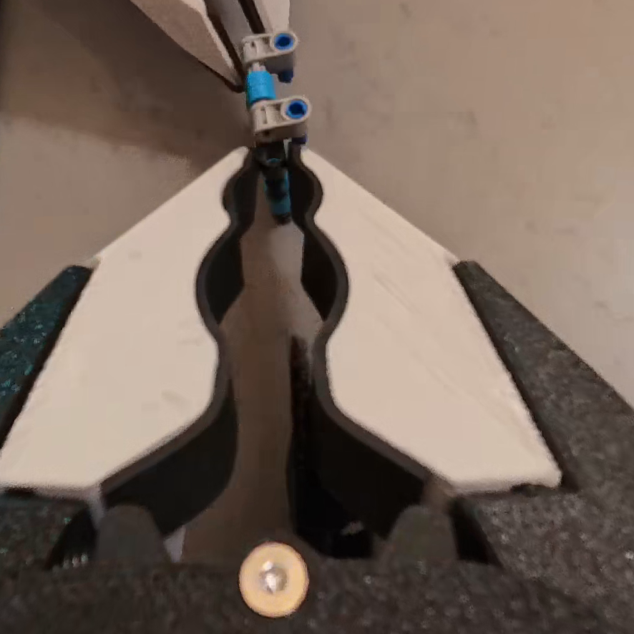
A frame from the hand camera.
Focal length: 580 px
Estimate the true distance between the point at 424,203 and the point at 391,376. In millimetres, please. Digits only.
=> 107
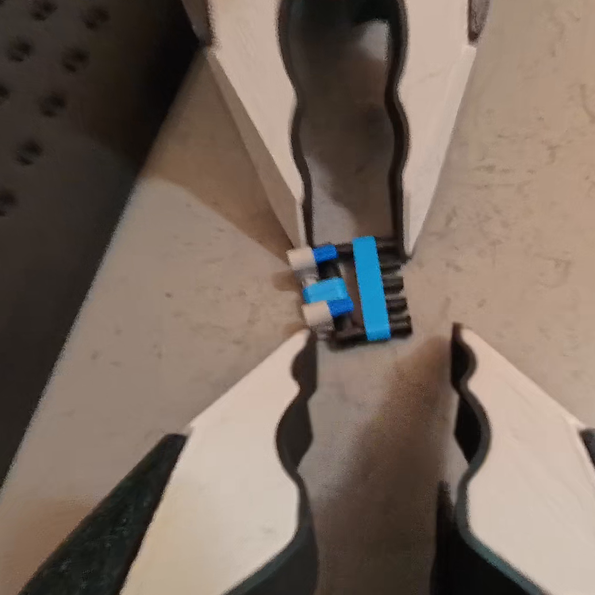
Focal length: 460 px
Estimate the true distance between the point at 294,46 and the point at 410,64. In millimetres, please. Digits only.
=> 98
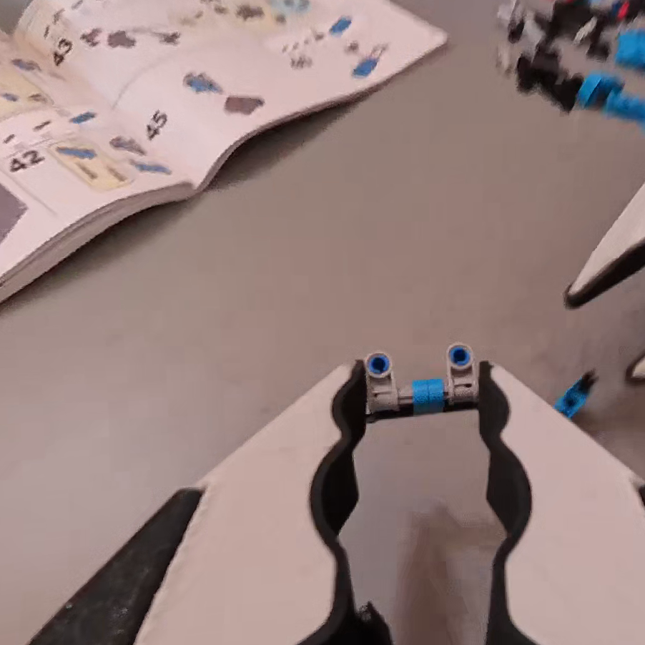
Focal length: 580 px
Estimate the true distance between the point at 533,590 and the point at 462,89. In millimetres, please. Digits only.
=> 316
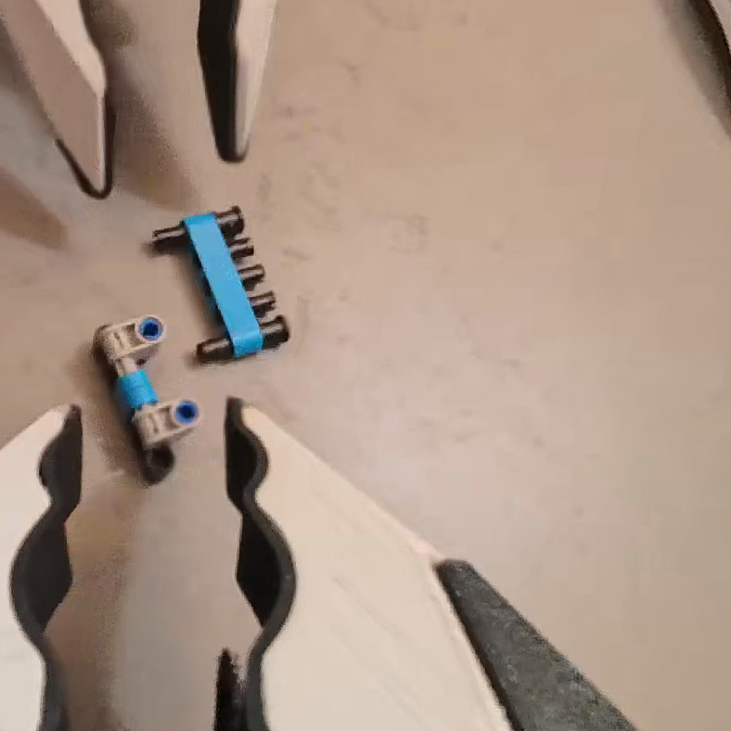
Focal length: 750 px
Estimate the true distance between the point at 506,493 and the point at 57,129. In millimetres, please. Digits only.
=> 142
